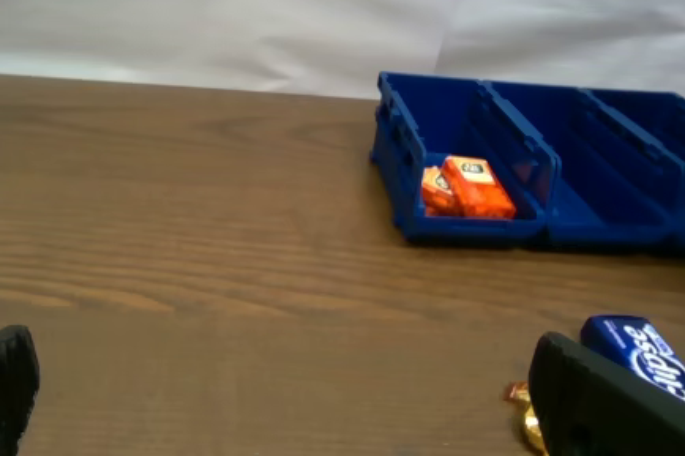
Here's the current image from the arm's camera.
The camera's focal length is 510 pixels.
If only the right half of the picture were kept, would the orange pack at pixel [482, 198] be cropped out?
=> no
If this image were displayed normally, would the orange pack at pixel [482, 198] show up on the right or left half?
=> right
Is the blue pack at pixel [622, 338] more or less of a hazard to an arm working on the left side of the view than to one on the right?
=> less
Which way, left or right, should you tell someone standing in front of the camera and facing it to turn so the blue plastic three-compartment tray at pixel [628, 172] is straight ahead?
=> left
